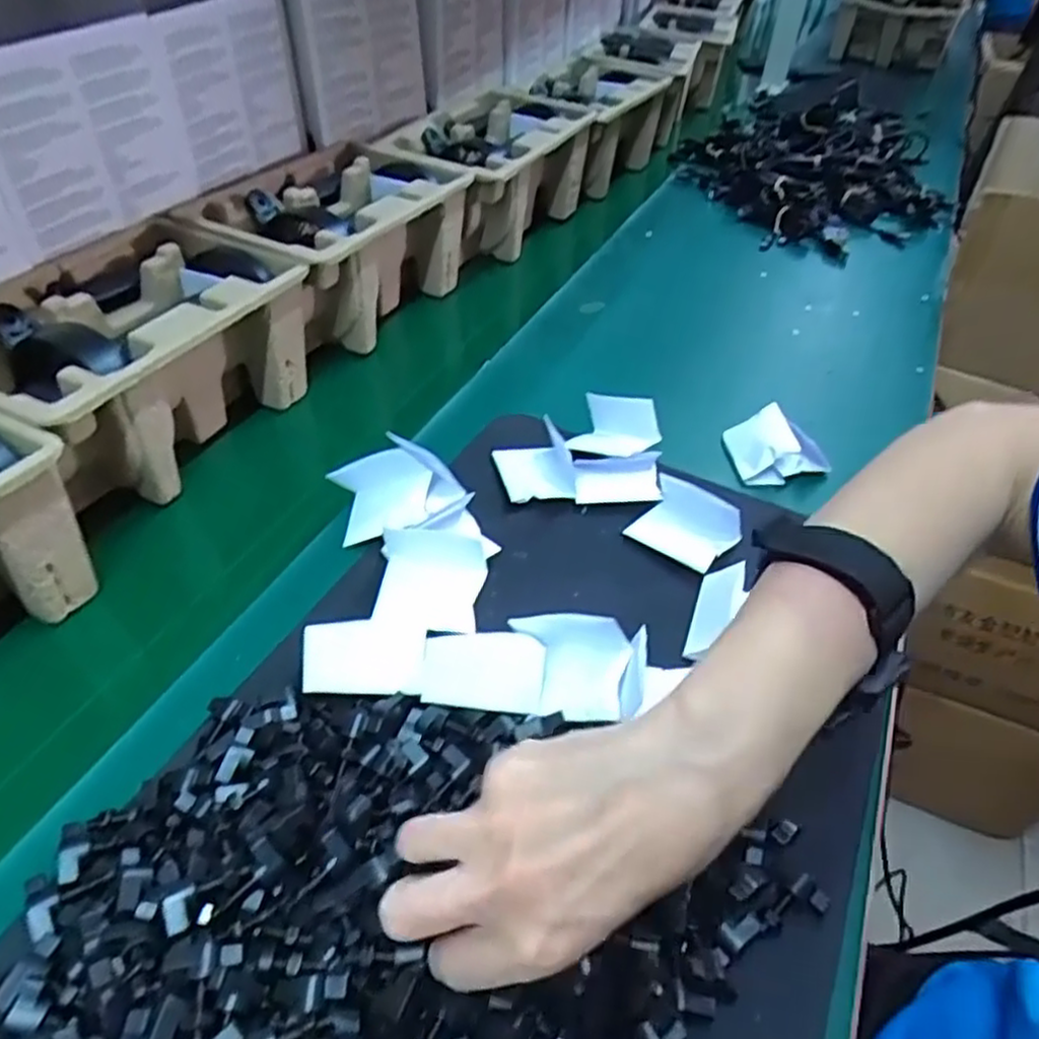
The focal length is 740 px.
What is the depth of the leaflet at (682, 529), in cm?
47.1
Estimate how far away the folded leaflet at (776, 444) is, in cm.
54.5
